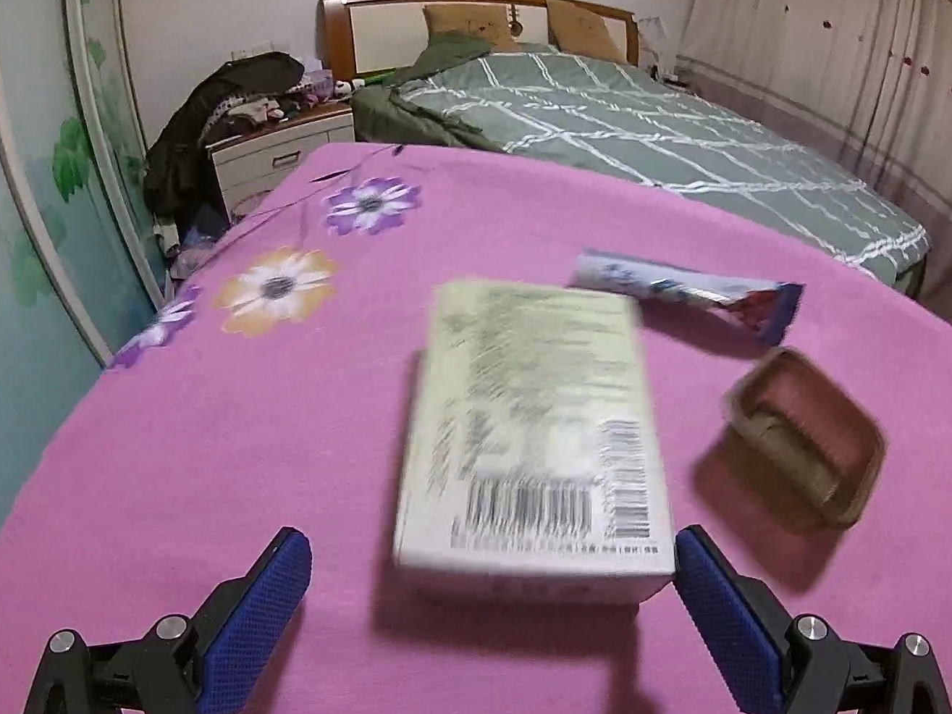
Which direction, right or left, would you tug the blue-white snack wrapper to get it farther from the middle of the image?
[A] right [B] left

[A]

Sliding the brown plastic tray seen at <804, 434> straight sideways out of the frame, which way is the shorter trip, right or left?
[A] right [B] left

[A]

